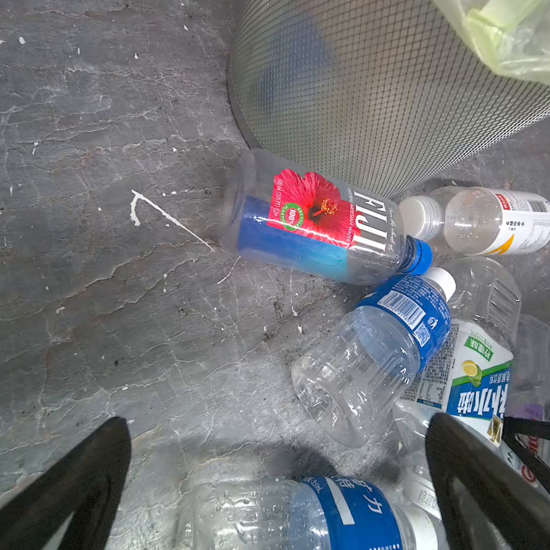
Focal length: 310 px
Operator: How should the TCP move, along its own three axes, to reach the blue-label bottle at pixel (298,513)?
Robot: 1.0 cm to the right, 10.0 cm down, 2.9 cm forward.
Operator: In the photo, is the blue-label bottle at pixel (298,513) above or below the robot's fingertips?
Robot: Below.
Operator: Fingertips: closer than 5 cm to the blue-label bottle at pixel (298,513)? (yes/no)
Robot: No.
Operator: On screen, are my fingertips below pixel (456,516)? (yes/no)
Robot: No.
